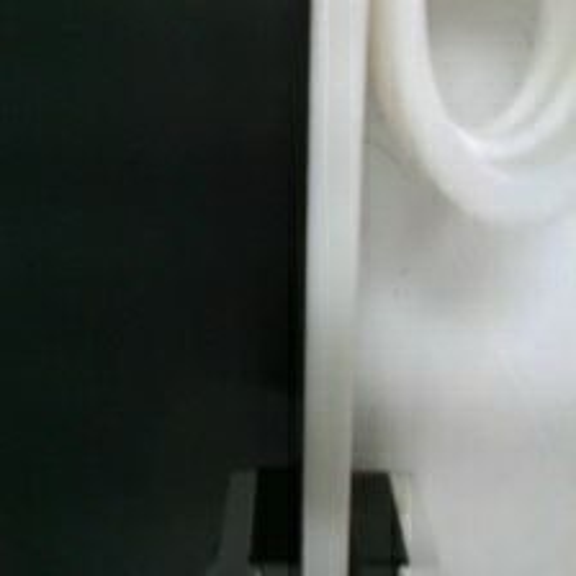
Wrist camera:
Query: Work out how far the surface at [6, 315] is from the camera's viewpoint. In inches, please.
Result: 4.1 in
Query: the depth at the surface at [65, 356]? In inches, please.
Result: 4.2 in
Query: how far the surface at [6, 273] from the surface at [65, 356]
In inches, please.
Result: 0.7 in
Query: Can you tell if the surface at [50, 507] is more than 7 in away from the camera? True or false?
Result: False
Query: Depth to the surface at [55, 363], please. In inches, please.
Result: 4.2 in
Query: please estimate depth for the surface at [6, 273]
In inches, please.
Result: 4.0 in
